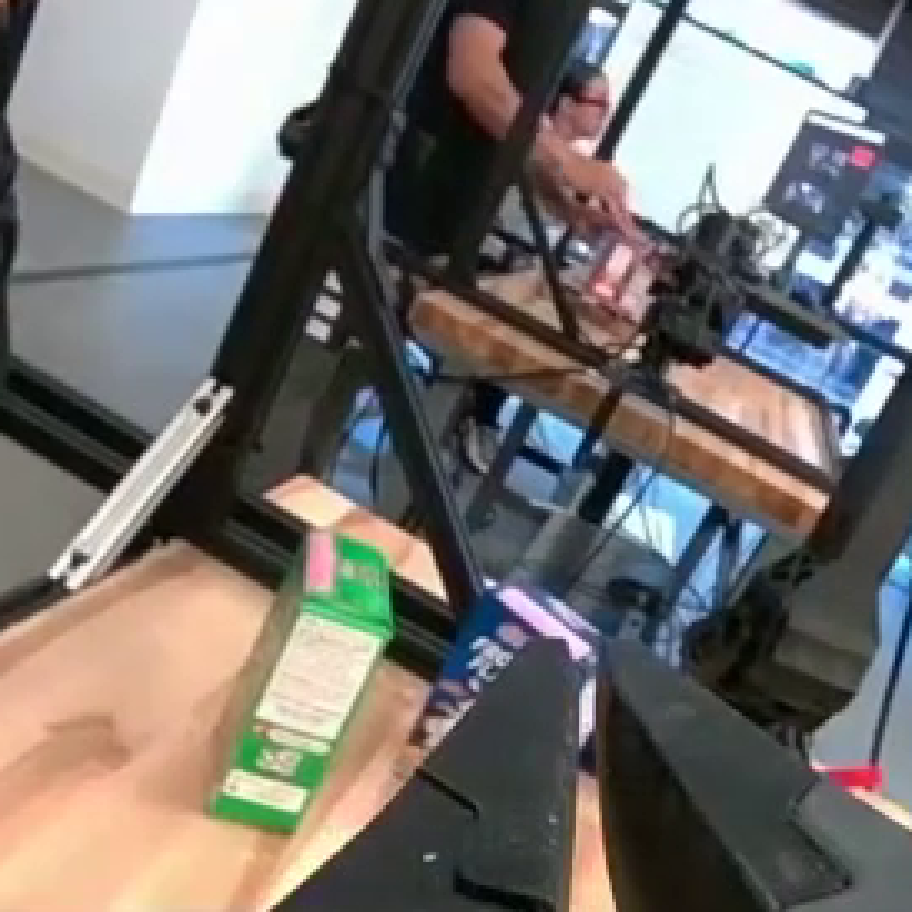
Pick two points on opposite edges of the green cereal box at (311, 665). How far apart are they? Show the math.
Physical size ≈ 13.9 cm
Opposite edges: (239, 821), (368, 543)
Apparent size = sqrt((368 - 239)^2 + (821 - 543)^2) = 306 px
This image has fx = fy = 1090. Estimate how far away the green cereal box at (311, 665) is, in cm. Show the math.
Depth = focal length * physical size / apparent size = 1090 * 13.9 / 306 = 49.5 cm
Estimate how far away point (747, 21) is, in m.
3.799
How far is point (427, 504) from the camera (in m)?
0.667
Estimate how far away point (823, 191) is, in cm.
337.4
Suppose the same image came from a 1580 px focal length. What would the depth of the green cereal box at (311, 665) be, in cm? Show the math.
Depth = focal length * physical size / apparent size = 1580 * 13.9 / 306 = 71.8 cm
